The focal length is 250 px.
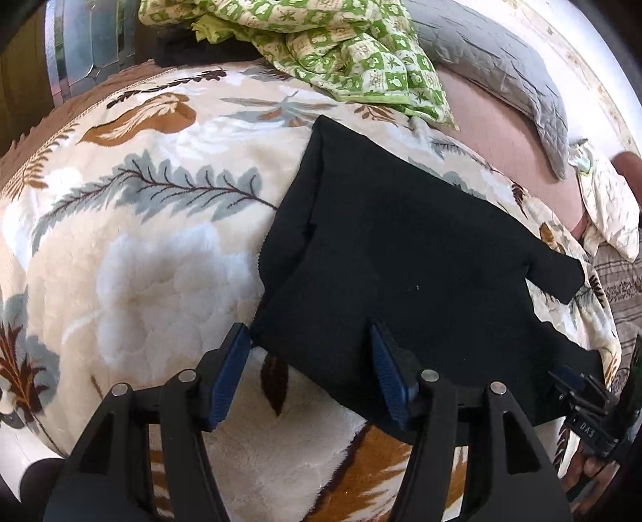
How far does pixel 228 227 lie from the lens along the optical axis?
0.154m

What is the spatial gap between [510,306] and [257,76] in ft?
1.542

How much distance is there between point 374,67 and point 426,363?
1.313 ft

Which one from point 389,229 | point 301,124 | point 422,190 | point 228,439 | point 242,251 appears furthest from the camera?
point 301,124

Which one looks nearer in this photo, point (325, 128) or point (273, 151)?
point (273, 151)

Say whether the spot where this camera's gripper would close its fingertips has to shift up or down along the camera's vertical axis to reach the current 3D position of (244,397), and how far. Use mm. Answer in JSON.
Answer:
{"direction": "down", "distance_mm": 31}

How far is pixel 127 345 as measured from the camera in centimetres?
9.8

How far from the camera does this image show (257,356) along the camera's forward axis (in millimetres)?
118

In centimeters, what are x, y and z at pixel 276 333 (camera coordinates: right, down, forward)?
(-1.6, 3.5, 11.8)

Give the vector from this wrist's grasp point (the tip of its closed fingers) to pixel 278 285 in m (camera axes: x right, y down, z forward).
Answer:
(-0.016, -0.022, 0.004)

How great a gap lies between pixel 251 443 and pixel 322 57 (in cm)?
51.5

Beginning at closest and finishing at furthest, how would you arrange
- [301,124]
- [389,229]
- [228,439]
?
[228,439], [389,229], [301,124]

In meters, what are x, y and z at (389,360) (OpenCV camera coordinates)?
(0.032, 0.039, 0.088)

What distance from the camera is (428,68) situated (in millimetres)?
318

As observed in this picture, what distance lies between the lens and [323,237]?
153mm

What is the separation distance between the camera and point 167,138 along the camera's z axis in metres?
0.189

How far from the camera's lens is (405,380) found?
0.240 ft

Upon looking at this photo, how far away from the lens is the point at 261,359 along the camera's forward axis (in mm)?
118

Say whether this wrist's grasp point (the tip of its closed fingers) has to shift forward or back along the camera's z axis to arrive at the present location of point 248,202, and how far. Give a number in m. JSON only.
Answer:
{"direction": "forward", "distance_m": 0.037}

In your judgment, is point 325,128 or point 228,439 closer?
point 228,439

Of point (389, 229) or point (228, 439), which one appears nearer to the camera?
point (228, 439)

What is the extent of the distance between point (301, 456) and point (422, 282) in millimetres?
132

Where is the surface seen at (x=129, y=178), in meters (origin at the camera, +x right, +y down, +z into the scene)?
(-0.136, -0.064, 0.145)

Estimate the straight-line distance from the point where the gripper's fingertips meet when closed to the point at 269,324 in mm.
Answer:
23

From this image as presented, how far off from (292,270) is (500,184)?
475mm

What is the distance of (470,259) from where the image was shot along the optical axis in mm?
179

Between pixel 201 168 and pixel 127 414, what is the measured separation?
0.180 meters
